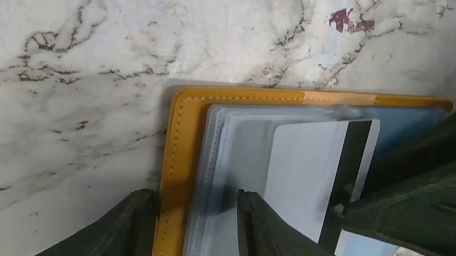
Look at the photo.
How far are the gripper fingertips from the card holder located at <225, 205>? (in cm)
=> Roughly 1.5 centimeters.
